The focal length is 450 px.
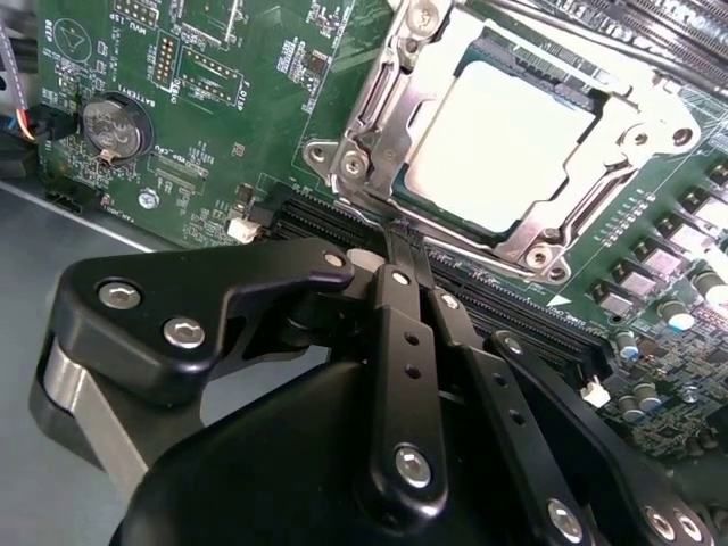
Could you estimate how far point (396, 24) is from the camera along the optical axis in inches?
4.74

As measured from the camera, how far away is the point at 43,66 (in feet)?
0.485

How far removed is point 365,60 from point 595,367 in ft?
0.452

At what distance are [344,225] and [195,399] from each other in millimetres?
97

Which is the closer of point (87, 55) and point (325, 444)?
point (325, 444)

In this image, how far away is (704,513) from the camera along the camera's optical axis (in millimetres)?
169

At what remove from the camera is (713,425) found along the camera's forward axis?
0.188 m

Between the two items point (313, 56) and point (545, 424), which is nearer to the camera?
point (545, 424)

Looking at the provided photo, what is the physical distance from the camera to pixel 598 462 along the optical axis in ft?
0.292

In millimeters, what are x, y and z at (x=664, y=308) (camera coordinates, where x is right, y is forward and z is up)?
(109, 160, -14)

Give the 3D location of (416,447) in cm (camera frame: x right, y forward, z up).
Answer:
(0.8, 6.8, -2.7)

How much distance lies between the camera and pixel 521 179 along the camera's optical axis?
137 mm

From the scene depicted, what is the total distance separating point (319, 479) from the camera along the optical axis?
6.5 centimetres

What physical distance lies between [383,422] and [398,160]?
9.0 cm

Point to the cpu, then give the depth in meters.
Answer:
[501, 126], 0.128 meters

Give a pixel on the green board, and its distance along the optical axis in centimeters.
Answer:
(226, 69), 13.9 centimeters

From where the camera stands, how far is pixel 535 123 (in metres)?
0.127

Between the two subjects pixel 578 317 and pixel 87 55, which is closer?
pixel 87 55

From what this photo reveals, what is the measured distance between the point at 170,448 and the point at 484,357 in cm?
6.7
